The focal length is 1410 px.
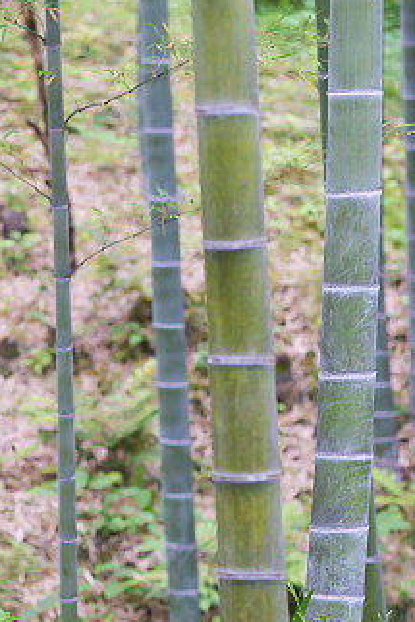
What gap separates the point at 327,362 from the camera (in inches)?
97.1

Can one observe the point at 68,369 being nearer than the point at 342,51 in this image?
No

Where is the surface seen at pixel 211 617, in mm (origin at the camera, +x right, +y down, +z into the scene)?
(19, 1090, 5217)

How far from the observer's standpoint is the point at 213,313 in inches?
65.1

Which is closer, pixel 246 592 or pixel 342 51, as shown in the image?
pixel 246 592

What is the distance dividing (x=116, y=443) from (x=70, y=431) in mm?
2418

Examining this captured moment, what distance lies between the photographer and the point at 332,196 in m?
2.37

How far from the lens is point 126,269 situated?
646 centimetres

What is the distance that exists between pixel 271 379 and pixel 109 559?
387 cm

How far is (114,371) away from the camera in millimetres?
6036

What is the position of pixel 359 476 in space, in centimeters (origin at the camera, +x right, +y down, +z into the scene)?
(27, 29, 248)

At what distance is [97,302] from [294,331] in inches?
35.0

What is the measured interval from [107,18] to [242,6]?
6233mm

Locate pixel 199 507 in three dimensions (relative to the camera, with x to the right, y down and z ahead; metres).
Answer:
(-0.03, 0.77, 5.75)

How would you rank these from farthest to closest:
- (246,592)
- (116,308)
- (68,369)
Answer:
(116,308), (68,369), (246,592)

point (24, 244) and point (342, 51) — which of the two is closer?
point (342, 51)

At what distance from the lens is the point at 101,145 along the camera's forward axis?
7.08 meters

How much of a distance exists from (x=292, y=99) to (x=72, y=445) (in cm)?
447

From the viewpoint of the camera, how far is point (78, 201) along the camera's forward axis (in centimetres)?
666

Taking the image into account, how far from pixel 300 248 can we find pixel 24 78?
177 centimetres

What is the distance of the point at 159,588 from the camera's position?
527 centimetres

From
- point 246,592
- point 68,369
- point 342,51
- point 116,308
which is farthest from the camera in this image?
point 116,308

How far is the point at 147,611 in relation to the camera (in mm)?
5268
